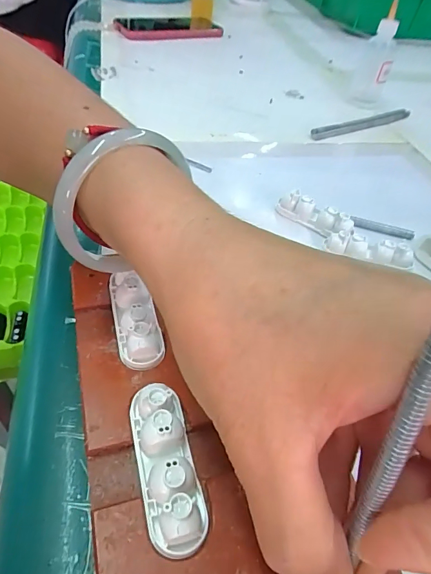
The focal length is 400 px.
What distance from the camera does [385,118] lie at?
457 millimetres

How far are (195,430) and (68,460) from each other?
56 millimetres

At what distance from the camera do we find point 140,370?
178 millimetres

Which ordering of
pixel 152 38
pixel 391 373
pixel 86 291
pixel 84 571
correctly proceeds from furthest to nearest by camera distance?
pixel 152 38
pixel 86 291
pixel 84 571
pixel 391 373

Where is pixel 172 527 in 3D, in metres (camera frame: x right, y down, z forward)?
(-0.014, 0.078, 0.128)

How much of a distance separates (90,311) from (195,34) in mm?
592

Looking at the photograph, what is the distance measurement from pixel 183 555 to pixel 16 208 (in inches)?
27.54

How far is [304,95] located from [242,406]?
49.6cm

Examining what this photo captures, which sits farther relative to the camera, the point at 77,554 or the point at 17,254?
the point at 17,254

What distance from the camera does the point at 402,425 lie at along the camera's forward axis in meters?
0.089

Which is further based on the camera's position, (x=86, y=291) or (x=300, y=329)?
(x=86, y=291)

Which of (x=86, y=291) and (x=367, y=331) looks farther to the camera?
(x=86, y=291)

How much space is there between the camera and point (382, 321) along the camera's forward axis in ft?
0.293

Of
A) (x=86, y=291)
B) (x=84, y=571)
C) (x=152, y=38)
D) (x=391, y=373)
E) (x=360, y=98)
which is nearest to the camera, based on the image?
(x=391, y=373)

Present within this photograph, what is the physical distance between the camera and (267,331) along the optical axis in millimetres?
96

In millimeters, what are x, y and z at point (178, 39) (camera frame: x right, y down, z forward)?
(-58, -391, 623)

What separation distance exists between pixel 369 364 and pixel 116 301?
0.141 metres

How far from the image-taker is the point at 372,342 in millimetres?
89

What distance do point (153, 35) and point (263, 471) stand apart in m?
0.664

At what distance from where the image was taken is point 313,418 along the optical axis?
98 mm

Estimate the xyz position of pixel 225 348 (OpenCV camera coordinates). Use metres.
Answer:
(0.003, 0.016, 0.100)

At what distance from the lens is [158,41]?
60.2 cm

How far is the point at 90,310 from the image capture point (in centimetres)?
20.2
